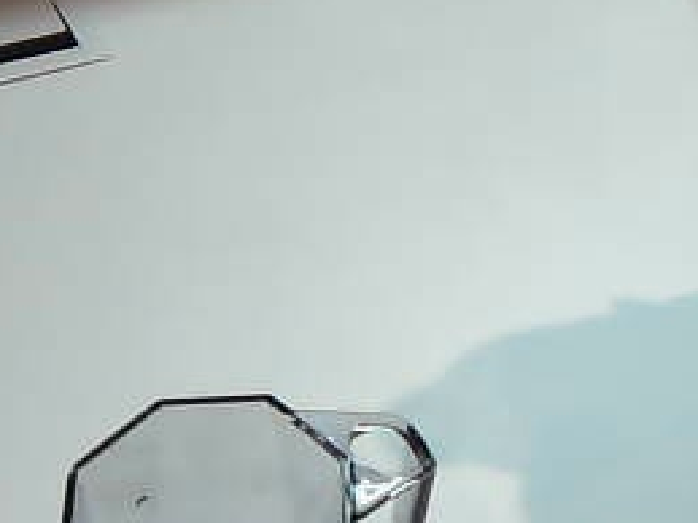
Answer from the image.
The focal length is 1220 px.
Question: Depth estimate for pixel x=165, y=146, please. Answer in cm. Roughly is fine.
Answer: 61

Question: Would you say pixel x=203, y=87 or pixel x=494, y=300 is farther from the camera?
Answer: pixel x=203, y=87

Question: Check whether pixel x=392, y=36 lies at a greater depth than pixel x=416, y=481. (yes/no)
Answer: Yes

Question: depth from camera for pixel x=667, y=98
Answer in cm. Roughly is fine.
Answer: 64

Question: the depth at pixel x=316, y=184 in cm? Roughly is fine.
Answer: 59

